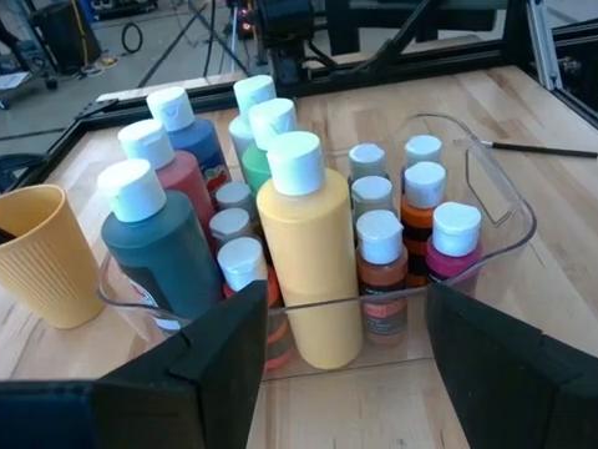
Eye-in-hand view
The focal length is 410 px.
the cup near x=42, y=266 L/R	Left
axial distance tip to the cup near x=42, y=266	17.8 centimeters
